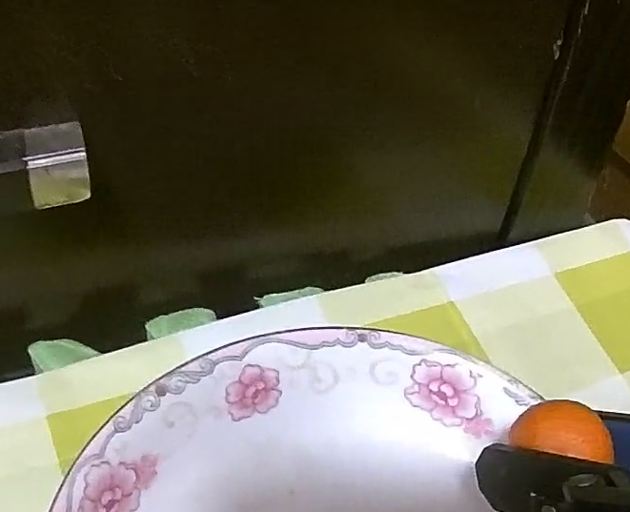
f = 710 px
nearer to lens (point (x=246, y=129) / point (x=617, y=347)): point (x=246, y=129)
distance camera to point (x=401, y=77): 9.8 inches
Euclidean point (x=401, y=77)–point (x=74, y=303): 5.7 inches
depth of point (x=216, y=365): 8.7 inches
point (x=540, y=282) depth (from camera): 12.3 inches
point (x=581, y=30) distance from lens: 10.2 inches
